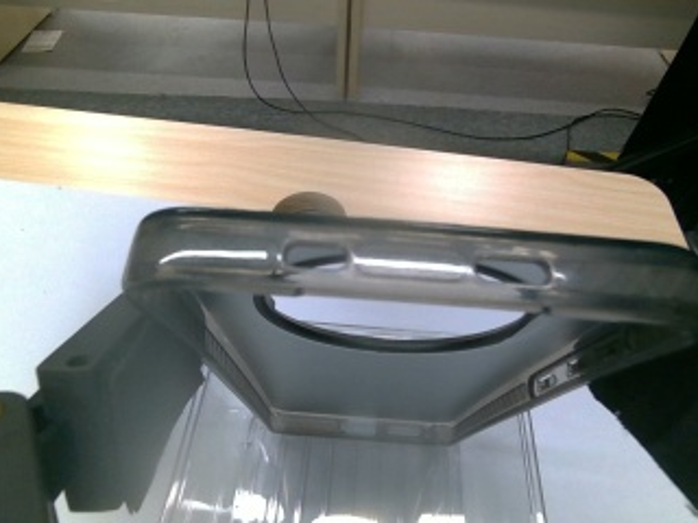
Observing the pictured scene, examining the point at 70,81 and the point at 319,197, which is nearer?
the point at 319,197

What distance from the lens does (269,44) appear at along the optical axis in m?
1.691

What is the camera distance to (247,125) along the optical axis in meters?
1.449

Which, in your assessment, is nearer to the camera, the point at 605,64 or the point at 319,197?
the point at 319,197

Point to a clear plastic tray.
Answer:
(343, 480)

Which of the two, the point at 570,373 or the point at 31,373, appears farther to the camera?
the point at 31,373

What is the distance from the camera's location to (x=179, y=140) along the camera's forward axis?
1.167 feet

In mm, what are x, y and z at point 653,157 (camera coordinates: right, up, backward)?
(716, 244, -1113)

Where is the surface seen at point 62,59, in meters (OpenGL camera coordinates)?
(-0.997, 0.701, -1.625)

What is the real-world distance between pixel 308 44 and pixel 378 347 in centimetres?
179.4

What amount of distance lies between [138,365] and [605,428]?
21.2 cm

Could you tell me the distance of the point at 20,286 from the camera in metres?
0.246

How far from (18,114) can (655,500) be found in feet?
1.557

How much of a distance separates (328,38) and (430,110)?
0.515 metres

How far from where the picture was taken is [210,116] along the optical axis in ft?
4.830

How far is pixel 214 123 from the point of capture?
4.770 ft

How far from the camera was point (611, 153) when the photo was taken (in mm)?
1422

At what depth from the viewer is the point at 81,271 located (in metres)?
0.253
